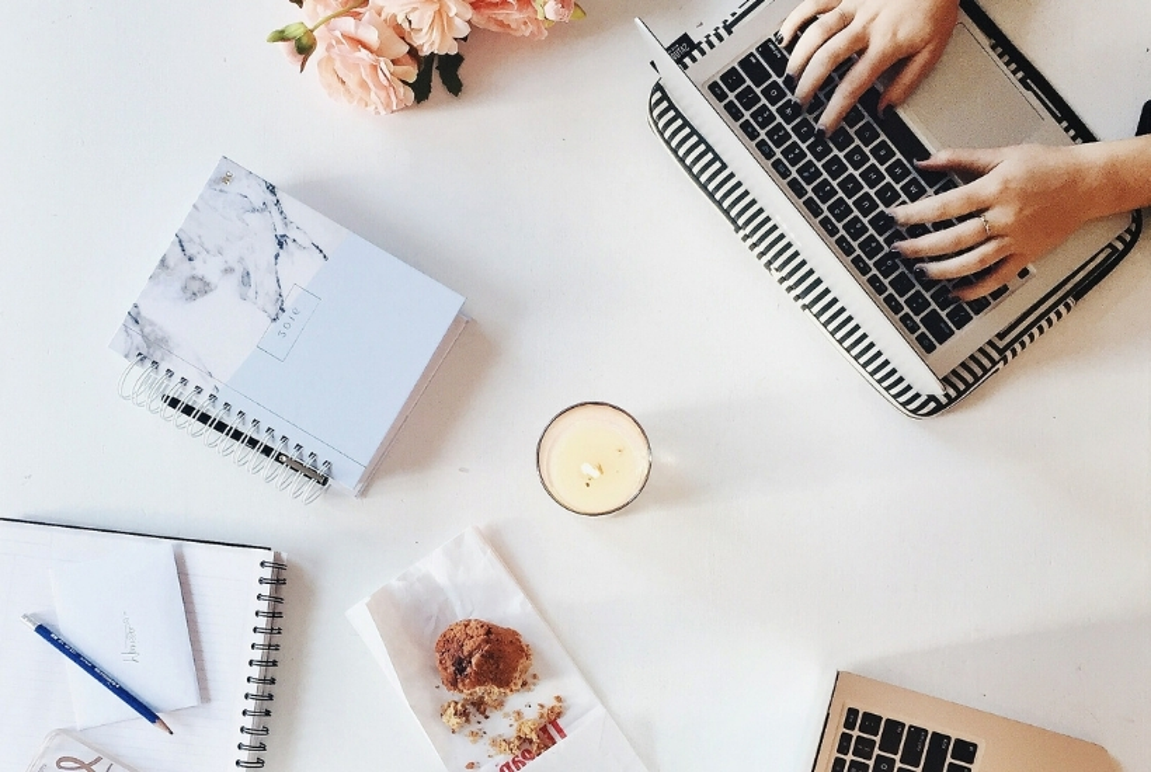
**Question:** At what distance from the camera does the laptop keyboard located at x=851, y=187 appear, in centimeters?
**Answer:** 97.1

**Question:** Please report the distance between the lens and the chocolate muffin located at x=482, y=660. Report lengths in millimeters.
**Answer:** 995

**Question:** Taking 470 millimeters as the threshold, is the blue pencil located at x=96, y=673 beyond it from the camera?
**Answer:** Yes

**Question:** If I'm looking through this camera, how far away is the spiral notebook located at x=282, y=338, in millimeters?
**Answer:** 1018

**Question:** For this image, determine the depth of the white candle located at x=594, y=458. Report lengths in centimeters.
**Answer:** 102.4

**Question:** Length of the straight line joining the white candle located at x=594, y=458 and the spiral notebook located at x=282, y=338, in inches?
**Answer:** 10.2

